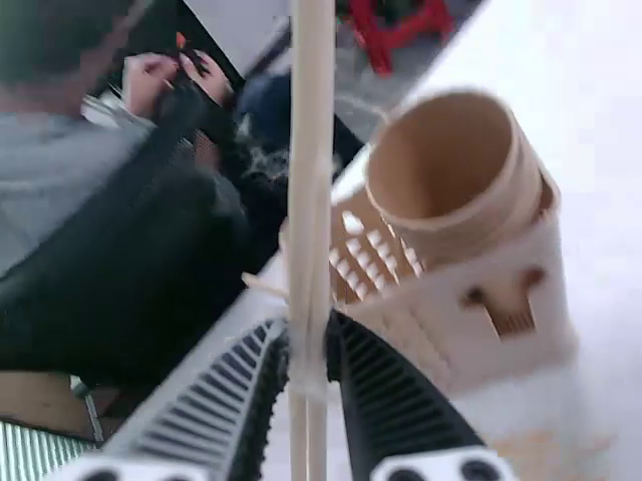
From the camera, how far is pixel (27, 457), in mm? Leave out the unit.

938

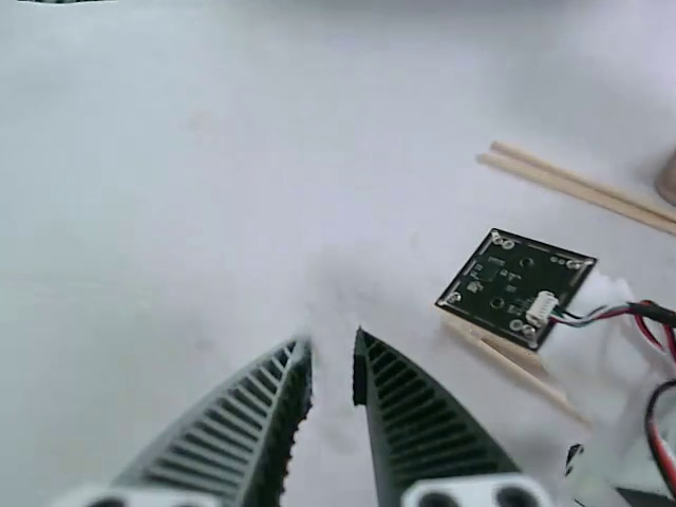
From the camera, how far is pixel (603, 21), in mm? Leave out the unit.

380

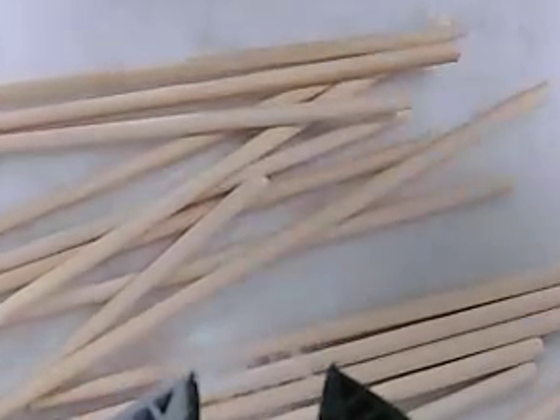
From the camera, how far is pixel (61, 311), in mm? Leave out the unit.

240

